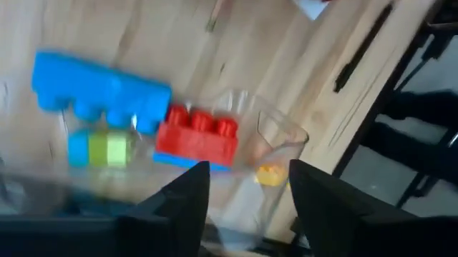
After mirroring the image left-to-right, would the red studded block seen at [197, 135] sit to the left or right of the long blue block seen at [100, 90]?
Left.
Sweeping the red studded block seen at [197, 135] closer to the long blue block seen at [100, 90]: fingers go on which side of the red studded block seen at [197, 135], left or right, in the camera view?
Right.
